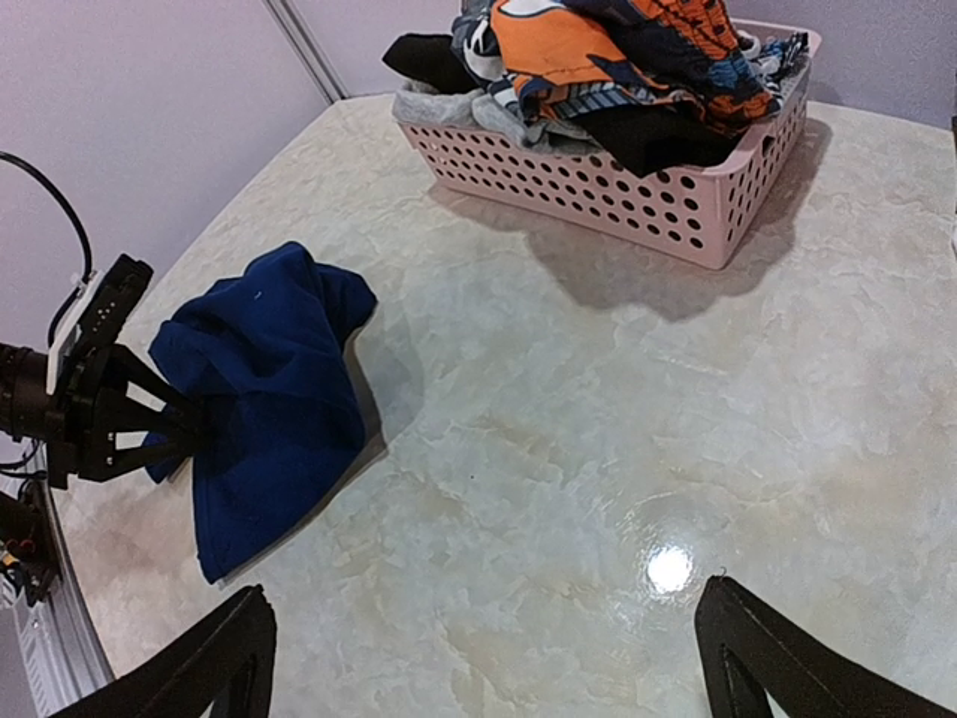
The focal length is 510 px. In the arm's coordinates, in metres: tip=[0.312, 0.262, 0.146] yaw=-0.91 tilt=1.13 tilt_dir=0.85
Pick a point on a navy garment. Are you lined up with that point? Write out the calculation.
Navy garment: pixel (254, 347)
Going straight down, the gripper lands at: (602, 655)
Offset right in the image ≈ -0.167 m
Offset up in the image ≈ 0.165 m
Image right, in the arm's axes = (cos(yaw), sin(yaw)) = (cos(-0.91), sin(-0.91)) = (0.614, -0.790)
Image up, in the arm's axes = (-sin(yaw), cos(yaw)) = (0.790, 0.614)
Move = offset right * image right + offset up * image up = -0.167 * (0.614, -0.790) + 0.165 * (0.790, 0.614) = (0.028, 0.233) m
Goal = tip + move = (0.312, 0.262) + (0.028, 0.233) = (0.340, 0.495) m
Length of the move = sqrt(0.028^2 + 0.233^2) = 0.235 m
Lined up (within 0.02 m)? 0.235 >= 0.02, so no
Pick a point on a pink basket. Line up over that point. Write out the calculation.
Pink basket: pixel (690, 213)
Going straight down, the gripper lands at: (602, 655)
Offset right in the image ≈ 0.090 m
Offset up in the image ≈ 0.204 m
Image right, in the arm's axes = (cos(yaw), sin(yaw)) = (cos(-0.91), sin(-0.91)) = (0.614, -0.790)
Image up, in the arm's axes = (-sin(yaw), cos(yaw)) = (0.790, 0.614)
Move = offset right * image right + offset up * image up = 0.090 * (0.614, -0.790) + 0.204 * (0.790, 0.614) = (0.216, 0.054) m
Goal = tip + move = (0.312, 0.262) + (0.216, 0.054) = (0.528, 0.316) m
Length of the move = sqrt(0.216^2 + 0.054^2) = 0.223 m
Lined up before moving (within 0.02 m)? 0.223 >= 0.02, so no
